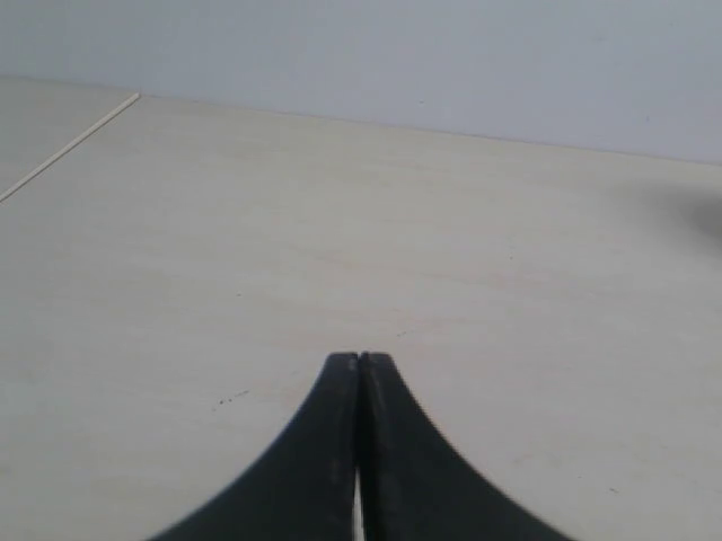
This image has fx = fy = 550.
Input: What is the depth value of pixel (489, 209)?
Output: Close to 534 millimeters.
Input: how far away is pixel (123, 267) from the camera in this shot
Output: About 416 millimeters.
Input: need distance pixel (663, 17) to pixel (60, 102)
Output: 659 millimeters
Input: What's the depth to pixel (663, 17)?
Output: Its depth is about 565 millimeters.
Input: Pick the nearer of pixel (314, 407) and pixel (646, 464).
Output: Pixel (314, 407), I think.
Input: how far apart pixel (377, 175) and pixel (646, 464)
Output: Around 352 millimeters.
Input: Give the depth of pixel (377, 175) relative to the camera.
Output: 571 millimeters, roughly.
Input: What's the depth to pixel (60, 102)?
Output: Estimated at 646 millimeters.
